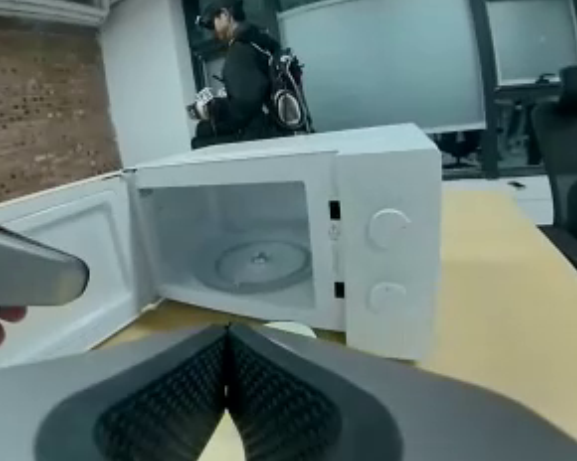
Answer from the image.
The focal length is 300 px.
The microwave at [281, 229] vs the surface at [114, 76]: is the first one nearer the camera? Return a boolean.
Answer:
true
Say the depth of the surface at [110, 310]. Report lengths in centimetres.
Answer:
The camera is 41.4 cm from the surface at [110, 310].
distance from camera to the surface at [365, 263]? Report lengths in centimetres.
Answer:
The surface at [365, 263] sits about 31.8 cm away.
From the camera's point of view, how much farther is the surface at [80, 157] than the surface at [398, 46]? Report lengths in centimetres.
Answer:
That's about 64.2 cm.
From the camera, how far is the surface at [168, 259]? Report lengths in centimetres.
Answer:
Around 51.0 cm.
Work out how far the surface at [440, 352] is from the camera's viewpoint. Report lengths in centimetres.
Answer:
35.9 cm or so.
